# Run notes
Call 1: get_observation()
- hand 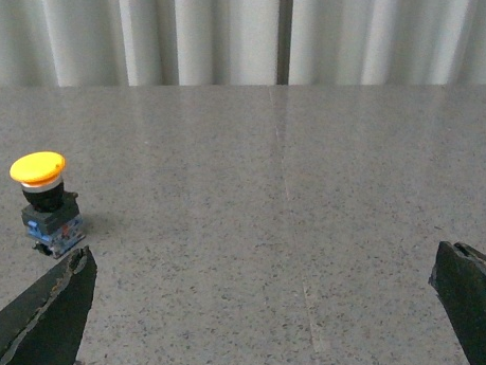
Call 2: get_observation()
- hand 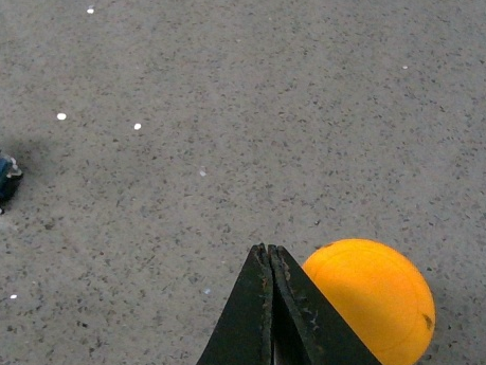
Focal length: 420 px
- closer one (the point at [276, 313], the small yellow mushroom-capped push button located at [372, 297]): the point at [276, 313]
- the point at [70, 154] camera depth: 25 cm
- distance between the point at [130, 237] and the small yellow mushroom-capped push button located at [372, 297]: 14 cm
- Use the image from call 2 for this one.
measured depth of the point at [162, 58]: 30 cm
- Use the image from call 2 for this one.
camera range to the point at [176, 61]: 29 cm
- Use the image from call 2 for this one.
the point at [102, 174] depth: 24 cm
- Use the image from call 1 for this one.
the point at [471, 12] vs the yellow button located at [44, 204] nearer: the yellow button located at [44, 204]
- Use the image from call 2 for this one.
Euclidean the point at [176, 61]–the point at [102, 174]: 10 cm
